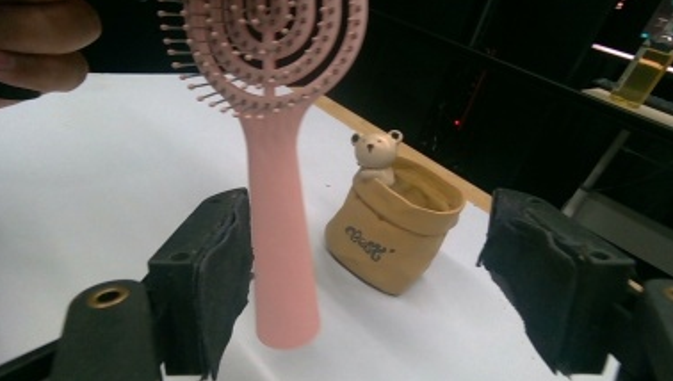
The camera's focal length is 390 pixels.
> Need depth of pixel (556, 132) from the camera. Report lengths in centimeters. Reply in plain English.
The camera sees pixel (556, 132) at a depth of 152.4 cm.
> Hey, which is nearer the camera, the small bear at pixel (378, 150) or the bottle at pixel (650, 59)? Reply in plain English.
Of the small bear at pixel (378, 150) and the bottle at pixel (650, 59), nearest the camera position is the small bear.
> The handle at pixel (278, 243): more than 9 cm from the lens or not? Reply YES or NO.
YES
> At what distance from the camera does pixel (579, 294) appear (centimeters)? Reply in plain English.
Pixel (579, 294) lies at roughly 7.0 cm from the camera.
